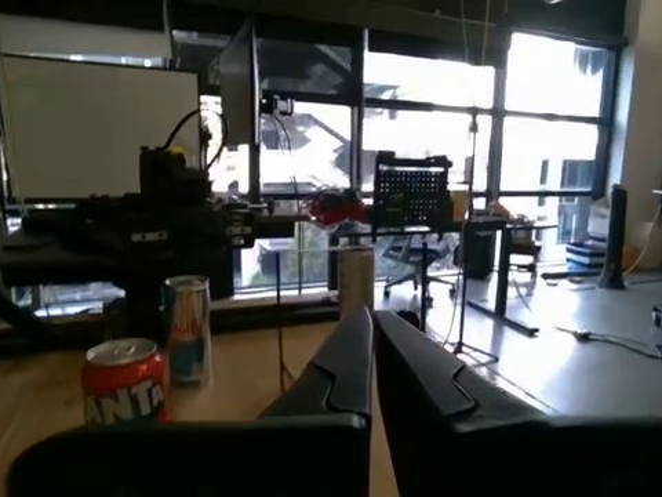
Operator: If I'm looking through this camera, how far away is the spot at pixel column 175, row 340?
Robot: Depth: 56 cm.
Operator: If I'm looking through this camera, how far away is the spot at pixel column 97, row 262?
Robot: Depth: 105 cm.
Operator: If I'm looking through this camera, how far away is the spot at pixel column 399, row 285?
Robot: Depth: 410 cm.
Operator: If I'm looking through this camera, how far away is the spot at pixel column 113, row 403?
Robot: Depth: 35 cm.
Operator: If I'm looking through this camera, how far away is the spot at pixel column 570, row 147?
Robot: Depth: 472 cm.
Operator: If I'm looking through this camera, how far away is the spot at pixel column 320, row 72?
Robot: Depth: 377 cm.
